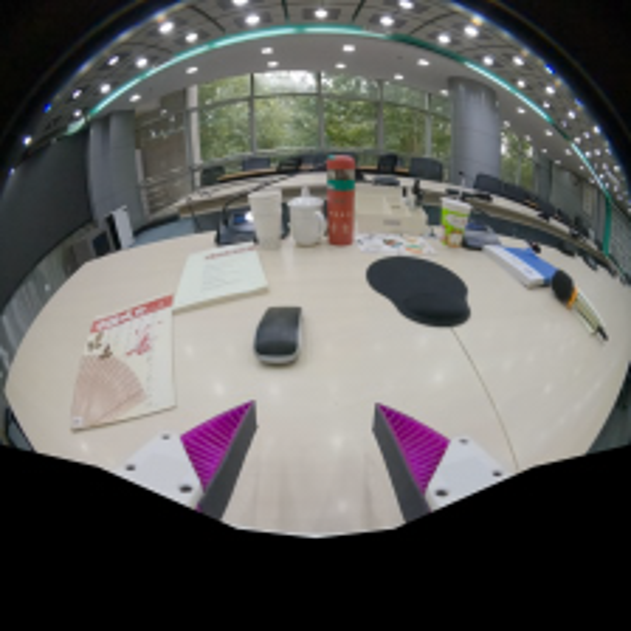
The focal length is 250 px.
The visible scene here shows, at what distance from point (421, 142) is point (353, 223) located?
19.376 feet

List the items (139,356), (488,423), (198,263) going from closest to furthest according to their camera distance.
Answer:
(488,423) < (139,356) < (198,263)

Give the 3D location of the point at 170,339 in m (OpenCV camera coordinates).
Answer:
(-0.226, 0.038, 0.334)

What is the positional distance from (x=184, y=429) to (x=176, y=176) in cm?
556.4

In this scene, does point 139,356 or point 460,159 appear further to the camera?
point 460,159

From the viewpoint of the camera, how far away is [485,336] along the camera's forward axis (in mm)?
321

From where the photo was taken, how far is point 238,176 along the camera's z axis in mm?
3036

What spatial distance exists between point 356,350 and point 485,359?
192 millimetres

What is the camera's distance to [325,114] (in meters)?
3.886

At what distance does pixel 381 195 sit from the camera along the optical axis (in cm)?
69.4

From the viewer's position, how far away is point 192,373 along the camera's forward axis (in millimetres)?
286

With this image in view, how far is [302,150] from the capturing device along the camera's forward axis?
4.371 meters

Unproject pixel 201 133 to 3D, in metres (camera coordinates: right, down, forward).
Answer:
(-2.408, -3.805, 3.665)

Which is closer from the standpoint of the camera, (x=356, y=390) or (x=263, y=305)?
(x=356, y=390)

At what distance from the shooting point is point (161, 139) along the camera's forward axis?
10.877 feet

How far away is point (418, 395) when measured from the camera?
0.253 metres

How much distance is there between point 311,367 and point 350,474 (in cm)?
13.9

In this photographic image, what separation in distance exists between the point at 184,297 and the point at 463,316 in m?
0.496

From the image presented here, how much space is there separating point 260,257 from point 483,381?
0.509 meters

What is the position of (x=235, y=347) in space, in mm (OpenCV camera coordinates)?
(-111, 46, 325)

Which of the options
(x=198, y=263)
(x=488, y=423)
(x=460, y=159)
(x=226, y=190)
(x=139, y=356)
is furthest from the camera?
(x=460, y=159)

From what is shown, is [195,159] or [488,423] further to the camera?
[195,159]

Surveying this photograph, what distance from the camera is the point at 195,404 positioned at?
0.816ft
